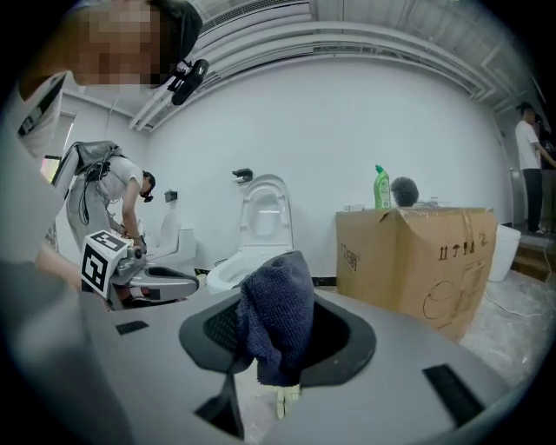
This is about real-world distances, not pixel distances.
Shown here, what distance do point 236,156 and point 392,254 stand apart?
55.41 inches

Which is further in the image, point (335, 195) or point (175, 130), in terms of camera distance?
point (175, 130)

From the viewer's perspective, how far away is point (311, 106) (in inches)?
39.93

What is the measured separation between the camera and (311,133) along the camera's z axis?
1.04 metres

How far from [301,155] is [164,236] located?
159.8 centimetres

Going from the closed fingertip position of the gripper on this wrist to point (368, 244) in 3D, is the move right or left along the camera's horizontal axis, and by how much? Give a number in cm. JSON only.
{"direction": "right", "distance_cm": 31.7}

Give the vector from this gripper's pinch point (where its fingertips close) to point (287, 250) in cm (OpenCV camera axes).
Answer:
(5.9, 12.5, 70.9)

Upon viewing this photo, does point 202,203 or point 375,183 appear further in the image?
point 202,203

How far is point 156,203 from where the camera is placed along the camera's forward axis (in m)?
1.60

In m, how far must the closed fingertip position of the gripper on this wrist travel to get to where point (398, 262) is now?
0.34

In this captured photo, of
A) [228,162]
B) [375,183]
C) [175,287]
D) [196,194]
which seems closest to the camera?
[175,287]

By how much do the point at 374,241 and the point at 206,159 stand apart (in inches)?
66.09

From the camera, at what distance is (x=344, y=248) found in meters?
0.73

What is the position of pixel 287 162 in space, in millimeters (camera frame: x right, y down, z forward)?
(81, -530, 1107)

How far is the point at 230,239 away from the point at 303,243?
0.73 meters

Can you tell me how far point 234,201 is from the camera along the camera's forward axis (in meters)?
1.25

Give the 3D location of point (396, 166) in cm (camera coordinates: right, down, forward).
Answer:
(103.8, -49.5, 87.5)

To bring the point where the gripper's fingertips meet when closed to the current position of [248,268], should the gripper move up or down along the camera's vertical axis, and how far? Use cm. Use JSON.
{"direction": "down", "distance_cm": 21.8}

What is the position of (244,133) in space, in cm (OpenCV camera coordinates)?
(-35.5, -92.5, 118.8)

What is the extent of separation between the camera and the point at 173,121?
1476 mm

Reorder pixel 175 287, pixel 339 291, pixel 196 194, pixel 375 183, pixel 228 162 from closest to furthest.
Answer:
pixel 175 287 < pixel 375 183 < pixel 339 291 < pixel 228 162 < pixel 196 194

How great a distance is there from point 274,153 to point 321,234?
0.84m

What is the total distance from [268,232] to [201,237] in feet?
3.11

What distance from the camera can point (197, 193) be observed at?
4.483ft

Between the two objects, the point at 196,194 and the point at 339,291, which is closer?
the point at 339,291

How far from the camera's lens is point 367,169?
0.95m

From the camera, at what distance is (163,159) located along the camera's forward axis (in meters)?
1.53
